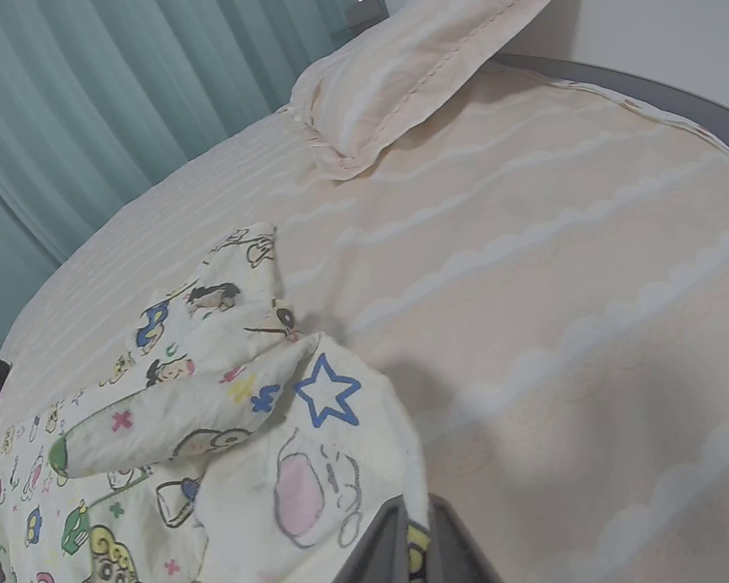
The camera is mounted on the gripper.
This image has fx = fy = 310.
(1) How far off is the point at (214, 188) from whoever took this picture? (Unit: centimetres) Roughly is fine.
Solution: 52 cm
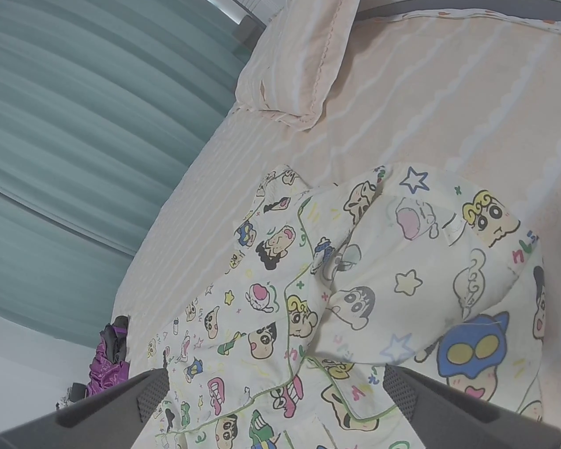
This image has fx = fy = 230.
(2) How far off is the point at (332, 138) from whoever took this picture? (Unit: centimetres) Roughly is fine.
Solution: 34 cm
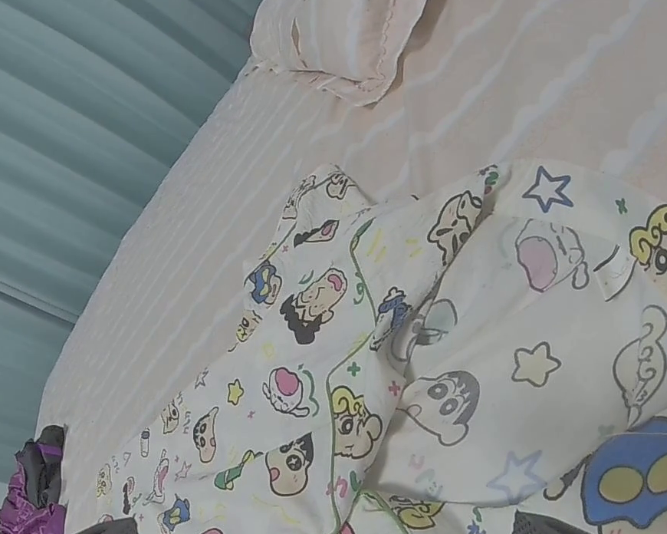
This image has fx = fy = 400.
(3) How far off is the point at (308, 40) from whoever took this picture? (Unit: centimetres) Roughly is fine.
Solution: 50 cm
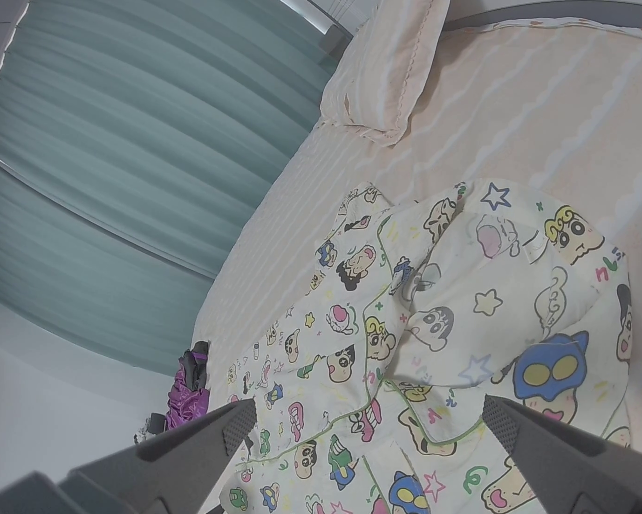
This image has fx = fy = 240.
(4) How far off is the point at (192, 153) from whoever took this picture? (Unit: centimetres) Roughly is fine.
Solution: 136 cm
